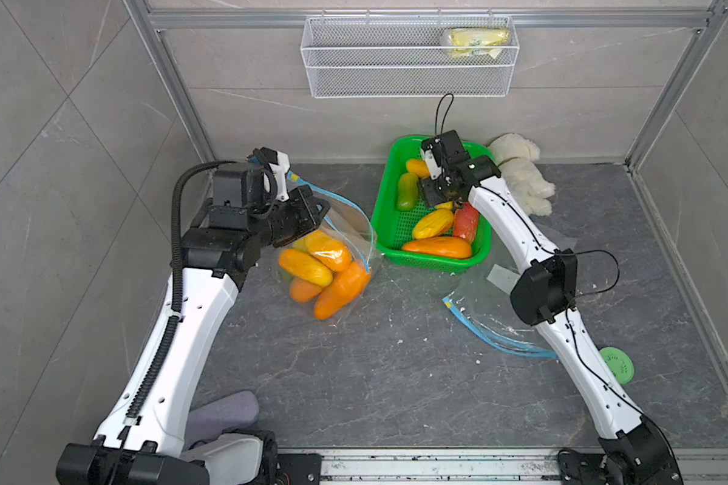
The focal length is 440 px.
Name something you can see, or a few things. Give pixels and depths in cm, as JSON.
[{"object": "yellow sponge in wire basket", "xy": [462, 41], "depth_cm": 86.9}]
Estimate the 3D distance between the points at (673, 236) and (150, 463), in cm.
118.4
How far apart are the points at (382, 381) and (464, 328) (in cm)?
19.3
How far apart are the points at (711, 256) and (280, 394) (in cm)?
96.9
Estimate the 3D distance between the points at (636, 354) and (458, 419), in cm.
38.9
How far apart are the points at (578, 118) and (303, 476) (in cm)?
101.8
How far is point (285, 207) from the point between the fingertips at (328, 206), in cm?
11.5
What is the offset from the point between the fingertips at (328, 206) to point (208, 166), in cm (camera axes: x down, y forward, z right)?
-5.6, -15.7, -13.7
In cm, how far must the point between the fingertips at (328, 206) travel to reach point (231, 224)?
21.9
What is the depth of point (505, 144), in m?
1.15
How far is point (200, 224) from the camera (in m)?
0.56
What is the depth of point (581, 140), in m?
1.20
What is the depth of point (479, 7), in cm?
93.0
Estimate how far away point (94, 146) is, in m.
0.81
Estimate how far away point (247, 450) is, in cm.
61.5
